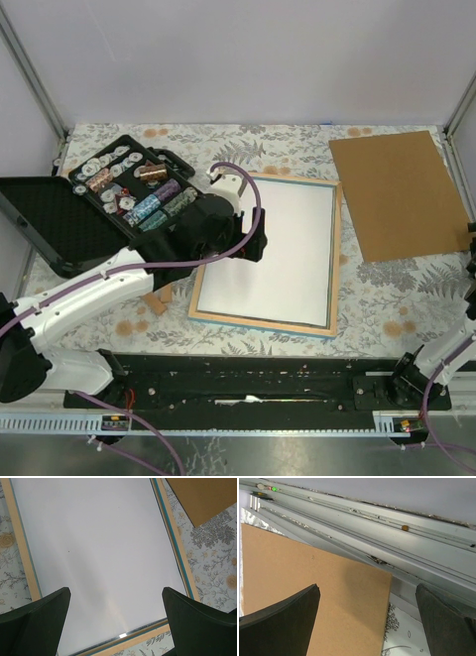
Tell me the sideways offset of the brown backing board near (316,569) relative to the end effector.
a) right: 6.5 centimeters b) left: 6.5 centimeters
b
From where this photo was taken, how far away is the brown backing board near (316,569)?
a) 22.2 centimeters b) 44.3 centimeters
a
